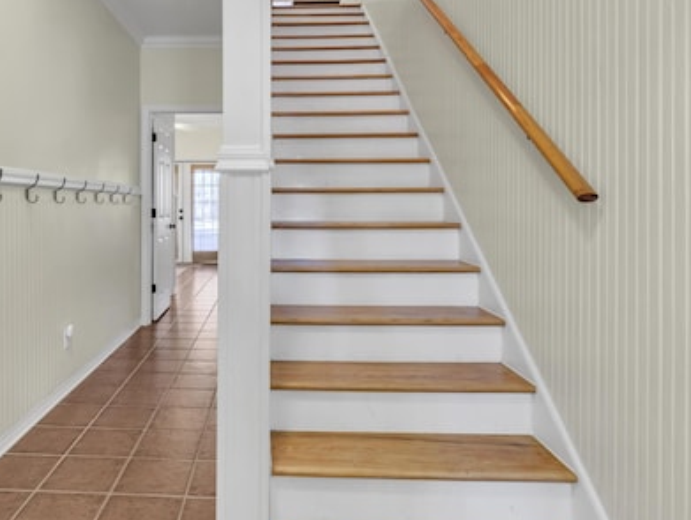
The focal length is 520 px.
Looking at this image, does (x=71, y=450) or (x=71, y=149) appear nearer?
(x=71, y=450)

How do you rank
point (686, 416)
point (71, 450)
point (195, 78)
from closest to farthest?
point (686, 416) < point (71, 450) < point (195, 78)

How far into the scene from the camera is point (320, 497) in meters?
1.53

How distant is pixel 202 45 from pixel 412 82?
2391mm

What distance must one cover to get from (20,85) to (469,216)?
2212 millimetres

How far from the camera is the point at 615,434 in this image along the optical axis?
1.41 metres

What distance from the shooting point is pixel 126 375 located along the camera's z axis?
3.32 metres

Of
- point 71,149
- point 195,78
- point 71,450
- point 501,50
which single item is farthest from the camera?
point 195,78

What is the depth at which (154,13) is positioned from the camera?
3.85 metres

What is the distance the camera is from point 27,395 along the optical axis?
2455 millimetres

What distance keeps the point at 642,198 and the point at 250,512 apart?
124cm

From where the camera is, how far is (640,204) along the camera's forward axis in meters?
1.28

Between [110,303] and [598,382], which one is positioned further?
[110,303]

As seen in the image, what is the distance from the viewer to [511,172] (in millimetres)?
1904

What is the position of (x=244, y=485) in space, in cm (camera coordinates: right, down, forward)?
(-28, 61, 143)

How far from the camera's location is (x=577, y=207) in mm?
1520

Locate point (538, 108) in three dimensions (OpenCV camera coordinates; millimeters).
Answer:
(584, -475, 1694)

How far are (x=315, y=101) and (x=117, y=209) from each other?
1.89 m

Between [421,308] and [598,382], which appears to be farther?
[421,308]

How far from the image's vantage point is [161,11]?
12.5 ft

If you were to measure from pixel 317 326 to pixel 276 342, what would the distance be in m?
0.16

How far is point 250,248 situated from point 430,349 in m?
0.88

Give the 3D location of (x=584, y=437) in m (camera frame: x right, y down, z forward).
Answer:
(0.62, 0.47, 1.54)
